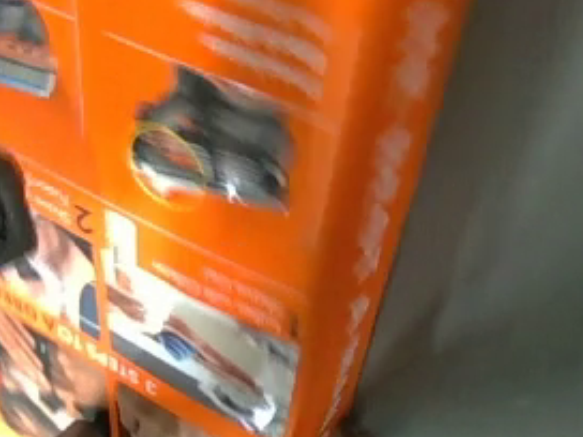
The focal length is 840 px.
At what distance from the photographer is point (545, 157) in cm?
9.8

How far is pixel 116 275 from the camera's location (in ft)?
0.371

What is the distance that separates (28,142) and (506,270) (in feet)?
0.207

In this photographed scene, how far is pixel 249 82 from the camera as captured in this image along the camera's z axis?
0.084 meters

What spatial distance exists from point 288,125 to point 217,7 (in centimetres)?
1.3

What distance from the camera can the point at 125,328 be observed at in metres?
0.119

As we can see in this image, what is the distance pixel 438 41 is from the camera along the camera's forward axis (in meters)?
0.088

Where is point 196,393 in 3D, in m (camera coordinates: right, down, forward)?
(-0.014, 0.025, 0.119)

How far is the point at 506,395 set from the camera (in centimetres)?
12.0

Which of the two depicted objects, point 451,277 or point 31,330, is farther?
point 31,330

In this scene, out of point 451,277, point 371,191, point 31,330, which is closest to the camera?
point 371,191

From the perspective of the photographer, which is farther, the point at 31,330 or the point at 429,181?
the point at 31,330

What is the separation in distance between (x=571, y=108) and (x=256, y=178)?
0.114 ft

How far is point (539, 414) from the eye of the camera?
4.68 inches

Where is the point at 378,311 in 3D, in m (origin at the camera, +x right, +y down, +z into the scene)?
(0.012, 0.014, 0.122)

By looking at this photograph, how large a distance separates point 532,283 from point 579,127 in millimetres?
23

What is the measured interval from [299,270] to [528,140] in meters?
0.030

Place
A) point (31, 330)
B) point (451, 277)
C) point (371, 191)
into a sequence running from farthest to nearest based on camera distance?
point (31, 330) > point (451, 277) > point (371, 191)

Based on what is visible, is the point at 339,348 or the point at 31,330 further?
the point at 31,330

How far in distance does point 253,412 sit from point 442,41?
5.6 centimetres

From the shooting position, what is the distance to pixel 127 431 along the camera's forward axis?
0.136 metres

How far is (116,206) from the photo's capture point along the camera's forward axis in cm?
10.5

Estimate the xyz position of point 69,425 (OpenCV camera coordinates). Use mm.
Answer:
(-37, 35, 136)
